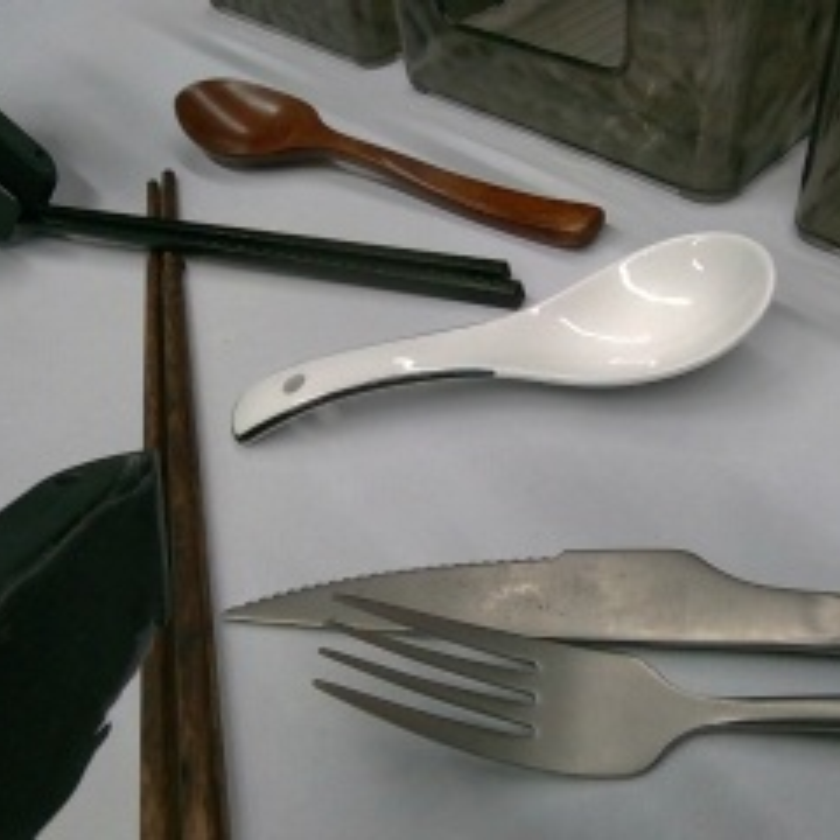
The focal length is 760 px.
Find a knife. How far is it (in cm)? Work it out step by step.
Position in the image: (649, 596)
Edges: (563, 638), (568, 550)
Apparent size = √((568 − 563)² + (638 − 550)²) = 88 px
Actual size ≈ 1.8 cm
Distance from the camera = focal length × actual size / apparent size = 760 × 1.8 / 88 = 15.5 cm
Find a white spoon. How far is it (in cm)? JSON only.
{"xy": [659, 313], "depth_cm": 18.3}
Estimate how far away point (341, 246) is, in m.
0.230
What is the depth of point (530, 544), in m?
0.160
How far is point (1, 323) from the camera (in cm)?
24.5
